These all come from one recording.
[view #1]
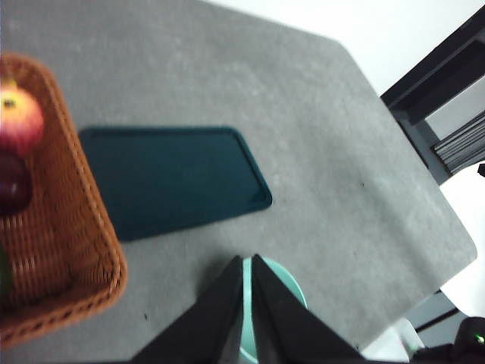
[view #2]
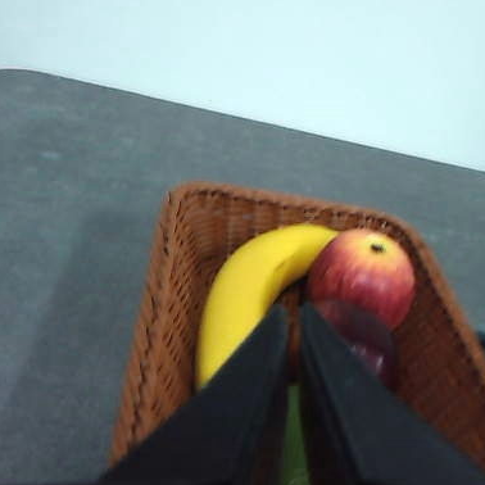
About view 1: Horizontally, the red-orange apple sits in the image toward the left.
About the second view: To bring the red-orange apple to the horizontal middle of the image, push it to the left.
